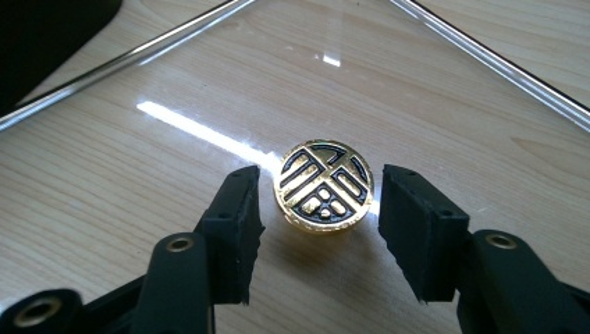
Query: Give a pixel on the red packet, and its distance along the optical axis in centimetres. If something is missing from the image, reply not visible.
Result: not visible
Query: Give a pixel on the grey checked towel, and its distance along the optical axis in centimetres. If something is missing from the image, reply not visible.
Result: not visible
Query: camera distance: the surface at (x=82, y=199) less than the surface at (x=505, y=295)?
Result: no
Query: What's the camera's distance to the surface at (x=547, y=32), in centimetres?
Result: 17.4
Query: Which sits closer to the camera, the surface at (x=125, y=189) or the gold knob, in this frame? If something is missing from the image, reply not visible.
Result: gold knob
